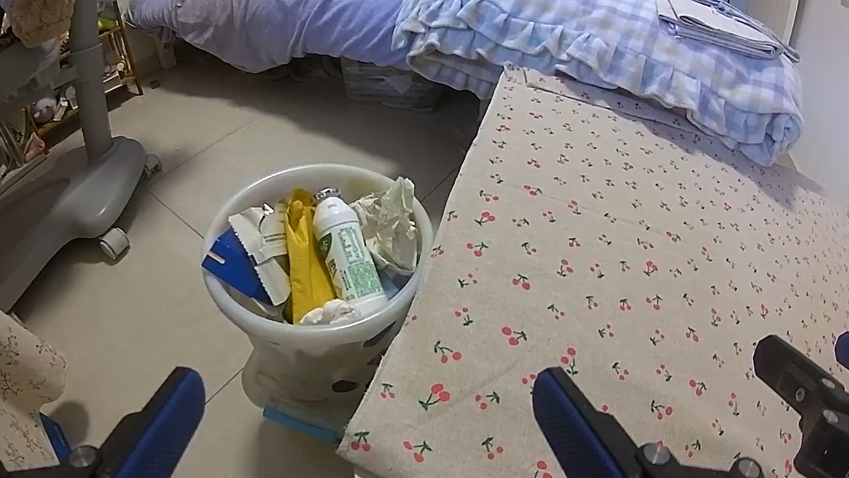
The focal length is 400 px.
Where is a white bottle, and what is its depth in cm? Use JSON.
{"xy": [348, 256], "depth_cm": 29.8}
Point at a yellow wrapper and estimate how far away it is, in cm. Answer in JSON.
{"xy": [303, 256], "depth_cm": 29.1}
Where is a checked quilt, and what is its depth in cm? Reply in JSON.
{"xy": [576, 24], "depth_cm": 44.2}
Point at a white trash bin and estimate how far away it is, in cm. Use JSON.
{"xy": [249, 306], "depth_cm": 28.0}
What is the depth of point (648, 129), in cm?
42.1
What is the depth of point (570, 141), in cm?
38.9
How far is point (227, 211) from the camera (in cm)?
32.5
